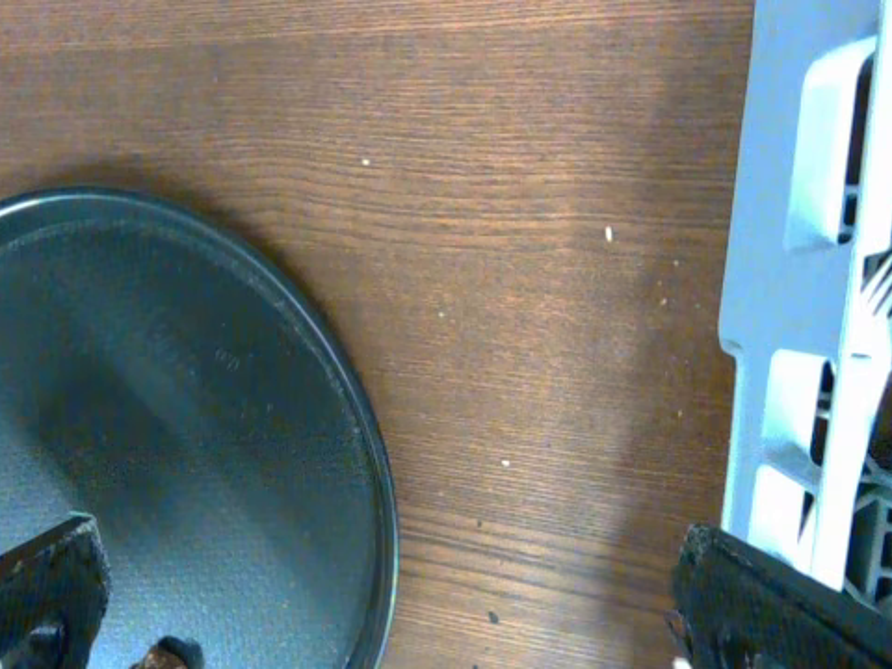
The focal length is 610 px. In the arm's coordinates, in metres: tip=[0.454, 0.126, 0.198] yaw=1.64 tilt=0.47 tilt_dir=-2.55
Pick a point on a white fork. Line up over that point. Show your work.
White fork: pixel (865, 346)
Spot straight below the gripper: (496, 395)
Error right in the image ≈ 0.107 m
Error up in the image ≈ 0.031 m
Image right, in the arm's axes = (cos(yaw), sin(yaw)) = (cos(1.64), sin(1.64)) = (-0.069, 0.998)
Image up, in the arm's axes = (-sin(yaw), cos(yaw)) = (-0.998, -0.069)
Move = error right · image right + error up · image up = 0.107 · (-0.069, 0.998) + 0.031 · (-0.998, -0.069) = (-0.038, 0.105) m
Target = tip + move = (0.454, 0.126) + (-0.038, 0.105) = (0.416, 0.231) m
Length of the move = √((-0.038)² + 0.105²) = 0.112 m
Lined up before the move (within 0.02 m)? 0.112 ≥ 0.02, so no
